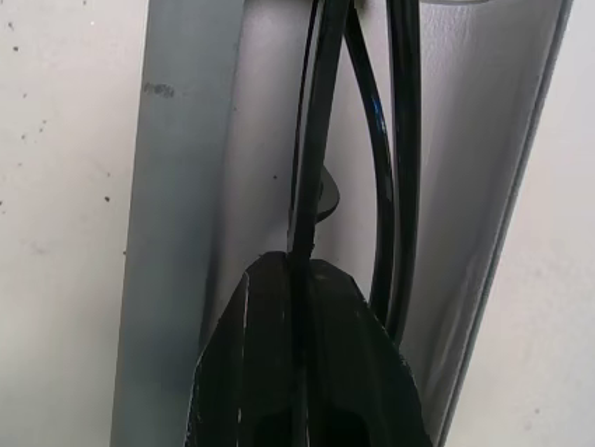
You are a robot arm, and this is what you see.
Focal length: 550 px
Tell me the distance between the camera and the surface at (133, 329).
The distance from the camera to the surface at (133, 329) is 0.141 metres.
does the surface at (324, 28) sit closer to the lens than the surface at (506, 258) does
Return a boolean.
True
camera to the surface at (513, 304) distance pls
The camera depth at the surface at (513, 304) is 0.193 metres.
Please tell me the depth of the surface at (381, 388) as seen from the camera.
Measured from the camera, the surface at (381, 388) is 0.083 metres away.
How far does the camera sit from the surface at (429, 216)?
The picture puts the surface at (429, 216) at a depth of 0.152 metres.
